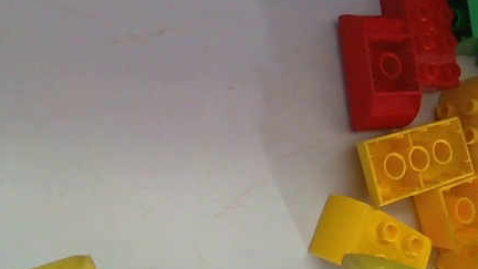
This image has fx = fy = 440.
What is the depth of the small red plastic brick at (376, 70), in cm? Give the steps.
Actual size ≈ 3.7 cm
Edge pixels: (344, 74), (416, 66)
Size in pixels = sqrt((416 - 344)^2 + (74 - 66)^2) = 72 px
Distance from the camera = focal length * actual size / size in pixels = 440 * 3.7 / 72 = 22.6 cm
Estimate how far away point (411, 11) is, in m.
0.234
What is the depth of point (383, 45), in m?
0.226
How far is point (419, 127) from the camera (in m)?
0.220
